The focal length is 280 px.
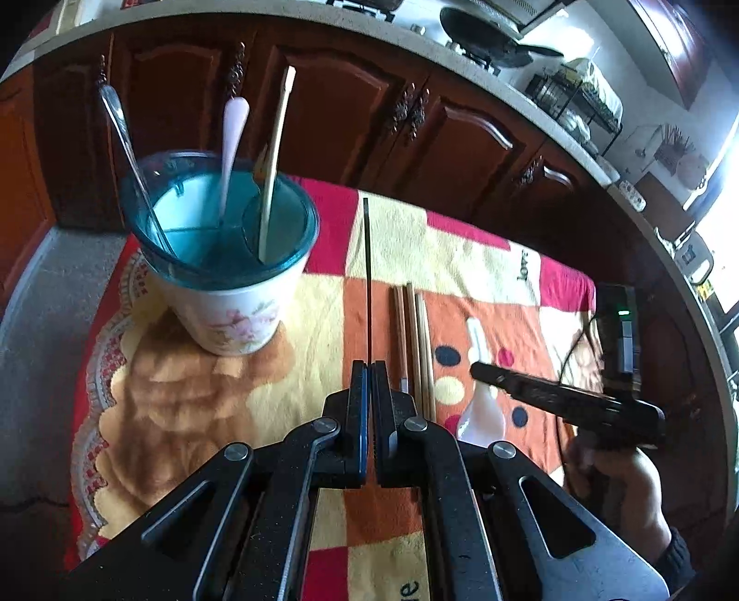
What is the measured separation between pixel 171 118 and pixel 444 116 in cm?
69.1

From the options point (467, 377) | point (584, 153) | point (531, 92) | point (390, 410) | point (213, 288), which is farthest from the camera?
point (531, 92)

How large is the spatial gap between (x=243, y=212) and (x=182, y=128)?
2.003ft

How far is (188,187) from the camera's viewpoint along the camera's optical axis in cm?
16.7

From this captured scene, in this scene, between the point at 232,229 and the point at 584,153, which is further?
the point at 584,153

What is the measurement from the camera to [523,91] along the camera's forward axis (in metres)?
0.913

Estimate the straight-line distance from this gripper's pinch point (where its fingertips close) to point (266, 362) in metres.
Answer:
0.131

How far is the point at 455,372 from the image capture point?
0.296 m

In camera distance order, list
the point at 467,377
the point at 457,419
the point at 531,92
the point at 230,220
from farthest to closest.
the point at 531,92 → the point at 467,377 → the point at 457,419 → the point at 230,220

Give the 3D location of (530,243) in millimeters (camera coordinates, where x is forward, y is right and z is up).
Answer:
(969, 647, 231)

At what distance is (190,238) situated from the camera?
17.3cm

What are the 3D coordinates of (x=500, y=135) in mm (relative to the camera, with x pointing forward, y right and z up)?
(618, 370, 457)

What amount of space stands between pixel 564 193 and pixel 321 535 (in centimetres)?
111.0

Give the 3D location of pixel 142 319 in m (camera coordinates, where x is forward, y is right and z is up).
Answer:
(0.203, -0.205, -0.016)

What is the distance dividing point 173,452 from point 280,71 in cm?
69.0

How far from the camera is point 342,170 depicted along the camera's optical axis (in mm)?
701

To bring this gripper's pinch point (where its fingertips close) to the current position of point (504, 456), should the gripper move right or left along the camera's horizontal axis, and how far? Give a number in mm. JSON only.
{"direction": "right", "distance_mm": 39}

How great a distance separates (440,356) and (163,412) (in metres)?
0.276

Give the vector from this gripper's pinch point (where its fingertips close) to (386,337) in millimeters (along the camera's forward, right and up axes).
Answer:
(159, 21, -1)

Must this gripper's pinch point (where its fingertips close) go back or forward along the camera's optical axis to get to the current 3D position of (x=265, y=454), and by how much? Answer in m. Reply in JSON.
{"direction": "back", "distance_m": 0.059}

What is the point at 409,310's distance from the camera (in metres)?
0.315

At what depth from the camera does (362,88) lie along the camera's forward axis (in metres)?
0.514

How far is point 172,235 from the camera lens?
15.4cm

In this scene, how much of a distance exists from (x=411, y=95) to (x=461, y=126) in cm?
15.9

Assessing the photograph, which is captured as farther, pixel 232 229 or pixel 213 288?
pixel 232 229

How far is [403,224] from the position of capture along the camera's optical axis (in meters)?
0.342
